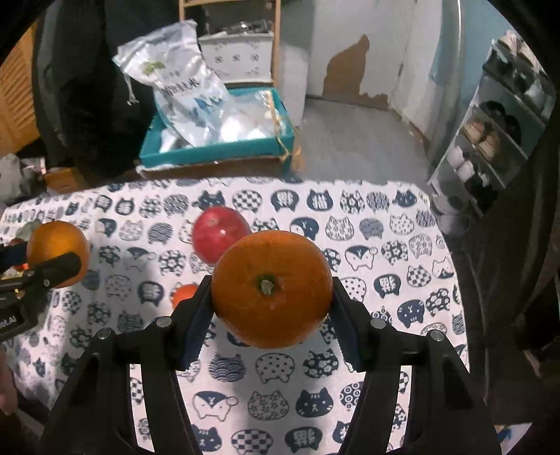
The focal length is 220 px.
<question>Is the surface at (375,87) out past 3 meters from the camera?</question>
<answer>no</answer>
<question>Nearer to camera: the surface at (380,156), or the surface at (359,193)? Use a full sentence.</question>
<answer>Looking at the surface at (380,156) and the surface at (359,193), the camera sits closer to the surface at (359,193).</answer>
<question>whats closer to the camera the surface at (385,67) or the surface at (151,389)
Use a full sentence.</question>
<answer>Of the two, the surface at (385,67) and the surface at (151,389), the one nearest the camera is the surface at (151,389).</answer>
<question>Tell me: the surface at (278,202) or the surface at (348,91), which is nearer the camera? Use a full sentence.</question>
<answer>The surface at (278,202) and the surface at (348,91) differ in depth, and the closer of them is the surface at (278,202).</answer>
